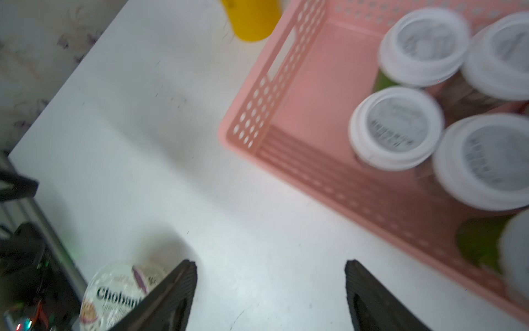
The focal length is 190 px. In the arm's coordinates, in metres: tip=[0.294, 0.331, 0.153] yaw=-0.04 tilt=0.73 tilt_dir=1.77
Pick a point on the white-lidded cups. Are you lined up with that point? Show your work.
White-lidded cups: pixel (396, 127)
Spot straight below the gripper: (289, 237)
Error right in the picture: about 0.103 m
Error up in the picture: about 0.095 m
Picture right, in the arm's axes = (cos(yaw), sin(yaw)) = (cos(-0.04), sin(-0.04)) = (0.999, -0.040)
Picture up, in the arm's axes = (-sin(yaw), cos(yaw)) = (0.040, 0.999)
Move = error right * picture right + error up * picture up = 0.103 * (0.999, -0.040) + 0.095 * (0.040, 0.999) = (0.107, 0.091) m
New position = tip + move = (0.294, 0.331) + (0.107, 0.091) = (0.401, 0.422) m
Length of the move = sqrt(0.107^2 + 0.091^2) = 0.140 m
Lined up (within 0.02 m)? 0.140 >= 0.02, so no
